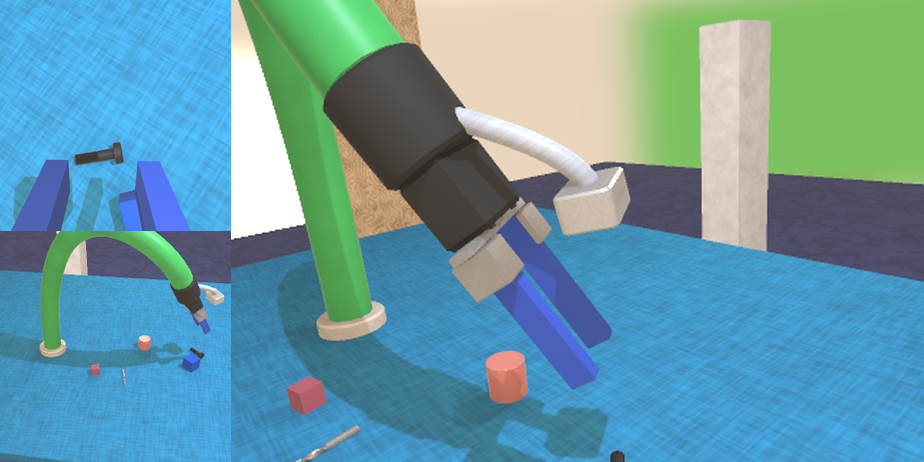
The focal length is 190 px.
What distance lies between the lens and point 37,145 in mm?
226

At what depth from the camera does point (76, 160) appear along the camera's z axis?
20.5 cm

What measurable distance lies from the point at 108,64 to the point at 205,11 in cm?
13.7

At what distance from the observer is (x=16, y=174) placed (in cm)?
22.1

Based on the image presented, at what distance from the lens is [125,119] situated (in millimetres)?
226

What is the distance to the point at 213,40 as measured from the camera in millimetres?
236

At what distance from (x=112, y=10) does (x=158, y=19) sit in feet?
0.200

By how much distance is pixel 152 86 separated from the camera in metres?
0.230

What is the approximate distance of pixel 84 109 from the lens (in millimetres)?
230

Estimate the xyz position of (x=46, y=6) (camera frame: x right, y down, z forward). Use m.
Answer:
(-0.096, -0.151, 0.259)

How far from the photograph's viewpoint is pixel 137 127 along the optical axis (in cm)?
22.3

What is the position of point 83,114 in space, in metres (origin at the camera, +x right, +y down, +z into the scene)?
(-0.039, -0.001, 0.229)

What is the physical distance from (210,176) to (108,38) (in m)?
0.202

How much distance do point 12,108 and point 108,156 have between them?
0.140 meters

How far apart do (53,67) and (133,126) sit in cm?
12.8

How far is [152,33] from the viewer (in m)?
0.242

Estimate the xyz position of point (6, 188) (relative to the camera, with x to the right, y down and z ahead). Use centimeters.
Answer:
(-12.9, 8.7, 21.9)
